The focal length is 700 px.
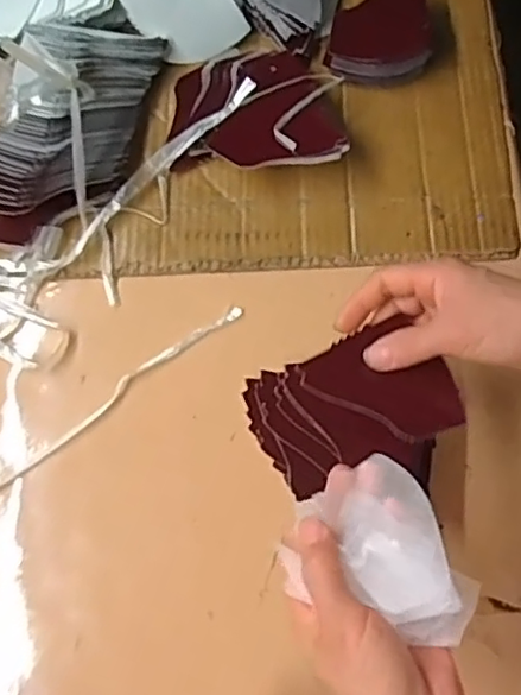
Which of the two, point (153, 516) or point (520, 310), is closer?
point (520, 310)

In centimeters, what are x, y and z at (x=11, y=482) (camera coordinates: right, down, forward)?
(-17.0, 8.9, 52.9)

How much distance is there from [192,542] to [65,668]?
0.105 meters

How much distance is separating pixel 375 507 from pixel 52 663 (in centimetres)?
25.3

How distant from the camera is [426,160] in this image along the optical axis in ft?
1.782

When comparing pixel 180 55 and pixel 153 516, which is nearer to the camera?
pixel 153 516

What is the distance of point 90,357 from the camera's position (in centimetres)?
54.5

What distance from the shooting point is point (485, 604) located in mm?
478

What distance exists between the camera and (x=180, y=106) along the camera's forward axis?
566 mm

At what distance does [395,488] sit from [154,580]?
0.206 meters

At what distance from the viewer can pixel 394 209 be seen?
0.540 metres

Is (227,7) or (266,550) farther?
(227,7)

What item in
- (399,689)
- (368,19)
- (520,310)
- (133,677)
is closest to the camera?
(399,689)

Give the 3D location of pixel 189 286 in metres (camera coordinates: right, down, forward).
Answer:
(-0.054, -0.049, 0.547)

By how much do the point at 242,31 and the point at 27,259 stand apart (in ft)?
0.849

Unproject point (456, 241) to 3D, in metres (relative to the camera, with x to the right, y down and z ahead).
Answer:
(0.155, -0.083, 0.530)

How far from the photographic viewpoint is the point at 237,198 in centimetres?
55.5

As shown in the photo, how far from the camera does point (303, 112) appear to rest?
53.5cm

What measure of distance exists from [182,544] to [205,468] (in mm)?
50

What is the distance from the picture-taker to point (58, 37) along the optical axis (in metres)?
0.533

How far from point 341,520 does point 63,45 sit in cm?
40.8

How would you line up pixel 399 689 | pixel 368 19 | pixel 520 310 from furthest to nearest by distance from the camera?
pixel 368 19
pixel 520 310
pixel 399 689

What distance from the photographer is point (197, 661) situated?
1.620 ft
